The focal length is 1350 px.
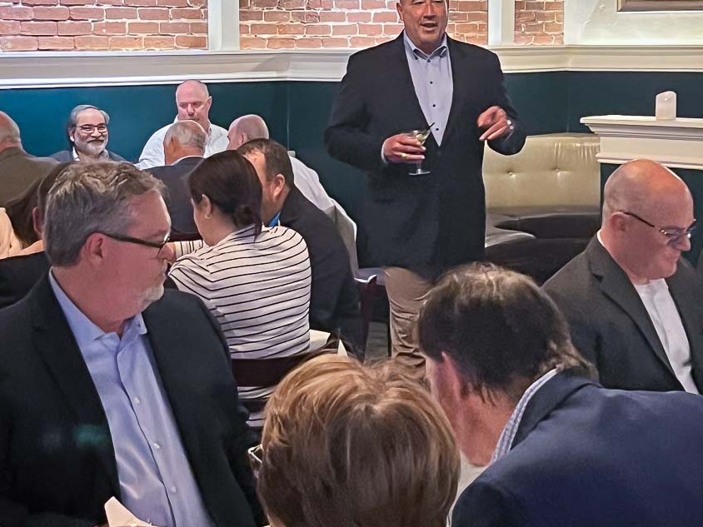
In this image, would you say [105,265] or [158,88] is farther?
[158,88]

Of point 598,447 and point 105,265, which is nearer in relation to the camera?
point 598,447

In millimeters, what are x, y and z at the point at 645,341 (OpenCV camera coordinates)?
(715, 191, 3272)

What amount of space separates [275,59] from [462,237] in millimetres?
3641

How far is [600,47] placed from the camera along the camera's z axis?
9.68 meters

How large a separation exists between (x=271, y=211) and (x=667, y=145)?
2.40 m

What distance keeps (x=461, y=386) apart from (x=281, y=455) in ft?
1.81

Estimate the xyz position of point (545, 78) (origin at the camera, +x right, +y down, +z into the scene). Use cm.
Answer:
(142, -135, 982)

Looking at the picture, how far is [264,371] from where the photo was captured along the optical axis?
3.52m

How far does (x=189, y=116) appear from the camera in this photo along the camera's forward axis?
7951mm

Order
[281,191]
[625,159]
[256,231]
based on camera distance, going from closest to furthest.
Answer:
[256,231] < [281,191] < [625,159]

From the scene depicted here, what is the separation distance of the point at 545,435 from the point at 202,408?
97 cm

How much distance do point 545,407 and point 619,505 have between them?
21cm

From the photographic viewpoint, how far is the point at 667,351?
3.45 meters

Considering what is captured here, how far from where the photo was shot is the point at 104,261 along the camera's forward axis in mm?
2609

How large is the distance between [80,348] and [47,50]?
5.49 m

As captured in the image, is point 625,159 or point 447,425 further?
point 625,159

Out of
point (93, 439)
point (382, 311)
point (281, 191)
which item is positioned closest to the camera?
point (93, 439)

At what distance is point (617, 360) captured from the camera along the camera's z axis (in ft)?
10.7

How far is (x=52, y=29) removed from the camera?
305 inches

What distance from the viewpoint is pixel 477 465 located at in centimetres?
208

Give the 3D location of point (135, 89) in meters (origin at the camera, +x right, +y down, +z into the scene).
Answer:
(-1.29, -1.04, 8.03)

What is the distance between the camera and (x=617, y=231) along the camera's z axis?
335cm
